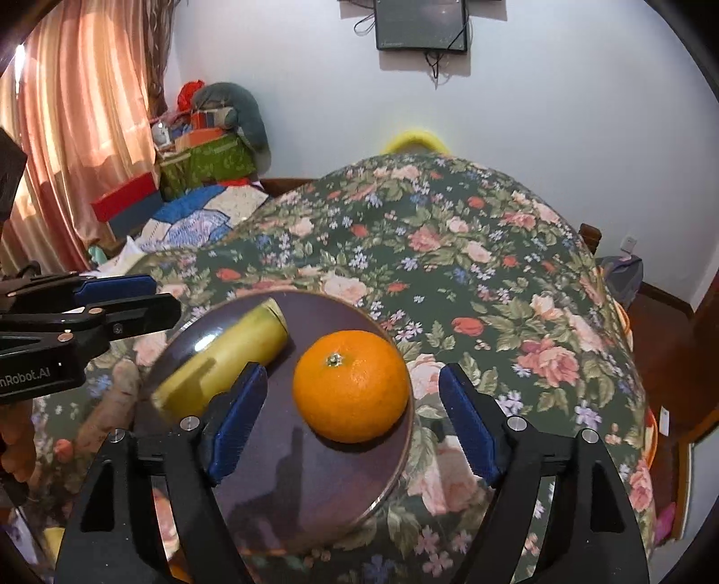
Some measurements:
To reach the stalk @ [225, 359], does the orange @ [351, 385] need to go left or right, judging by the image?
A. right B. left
B
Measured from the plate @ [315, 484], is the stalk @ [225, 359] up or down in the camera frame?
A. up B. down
A
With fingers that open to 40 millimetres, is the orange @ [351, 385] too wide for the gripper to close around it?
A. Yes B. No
A
